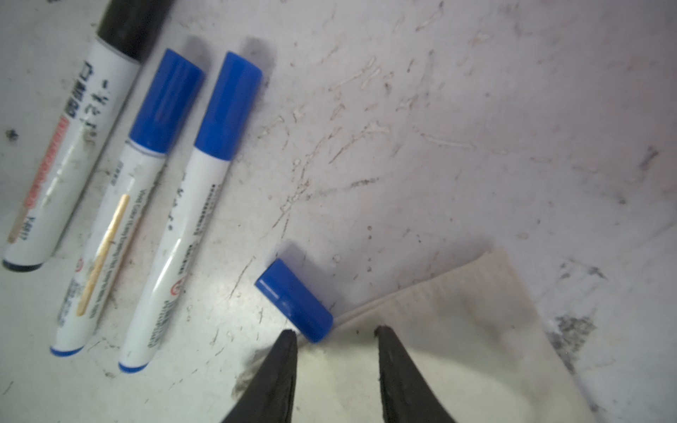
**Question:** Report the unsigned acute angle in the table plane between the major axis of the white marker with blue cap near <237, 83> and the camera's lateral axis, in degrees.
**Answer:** 62°.

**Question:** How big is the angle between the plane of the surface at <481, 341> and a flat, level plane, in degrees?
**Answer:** 1°.

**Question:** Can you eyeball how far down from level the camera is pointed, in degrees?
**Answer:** 78°.

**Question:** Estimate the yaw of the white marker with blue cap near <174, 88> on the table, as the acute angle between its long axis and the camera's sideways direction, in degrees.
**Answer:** 58°.

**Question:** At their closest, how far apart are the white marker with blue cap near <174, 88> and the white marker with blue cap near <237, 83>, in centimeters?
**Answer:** 1.0 centimetres.

